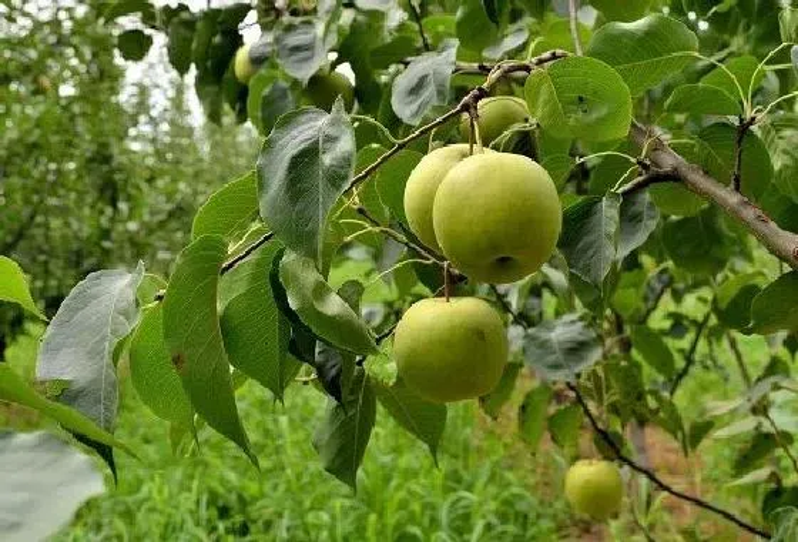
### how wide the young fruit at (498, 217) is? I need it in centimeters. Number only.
5.9

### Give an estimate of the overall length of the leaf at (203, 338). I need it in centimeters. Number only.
10.2

